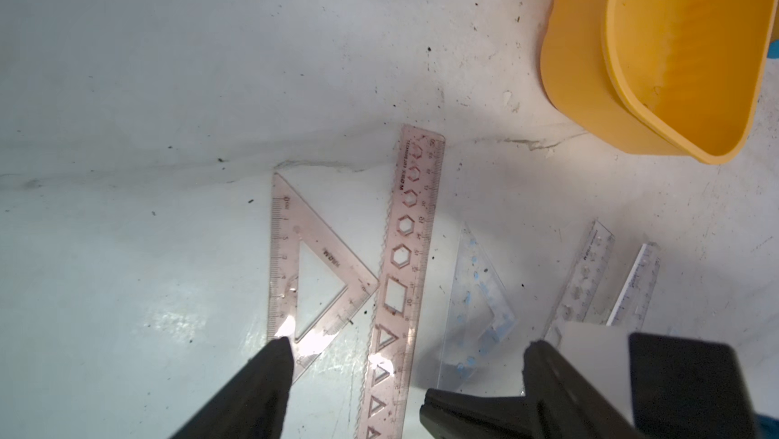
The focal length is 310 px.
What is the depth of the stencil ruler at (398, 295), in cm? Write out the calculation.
Real size ≈ 3.0 cm
Edges: (377, 292), (422, 299)
Apparent size = √((422 − 377)² + (299 − 292)²) = 46 px
Distance = focal length × real size ÷ apparent size = 310 × 3.0 ÷ 46 = 20.2 cm
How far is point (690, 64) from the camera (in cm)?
26.7
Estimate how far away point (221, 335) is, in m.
0.15
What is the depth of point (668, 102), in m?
0.27
